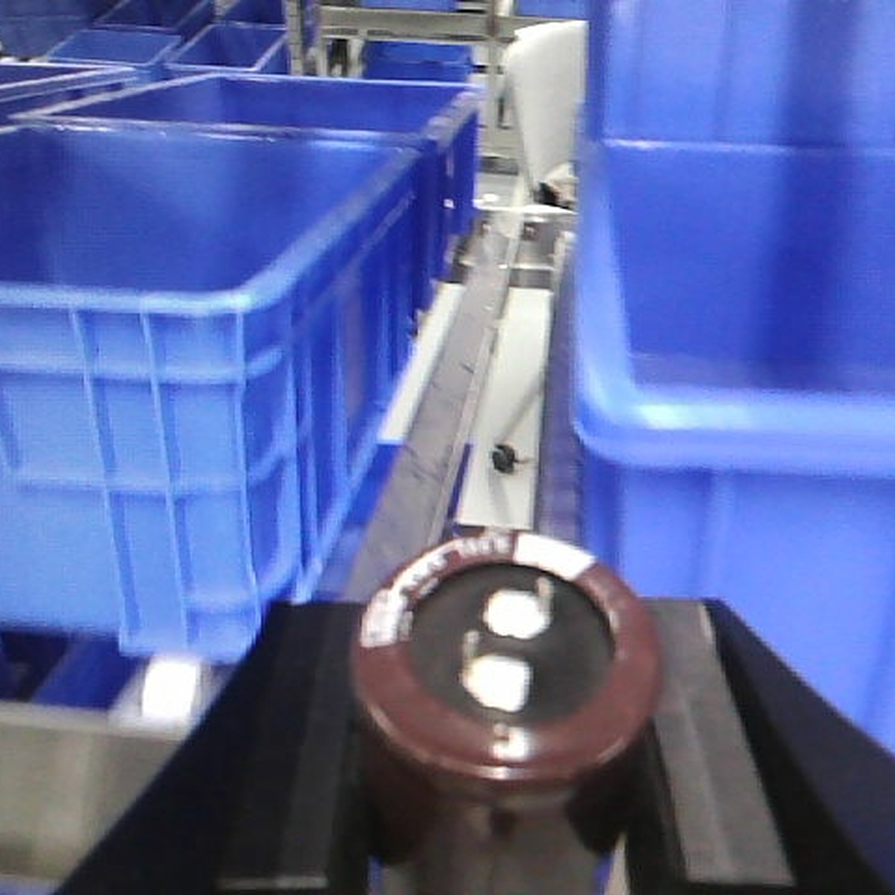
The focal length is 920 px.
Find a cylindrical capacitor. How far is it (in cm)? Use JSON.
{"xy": [508, 653], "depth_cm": 8.8}
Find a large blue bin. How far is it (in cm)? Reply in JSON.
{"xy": [836, 340], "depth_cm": 70.3}
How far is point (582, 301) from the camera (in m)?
0.331
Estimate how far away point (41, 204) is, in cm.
71.2
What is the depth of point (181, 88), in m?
0.981
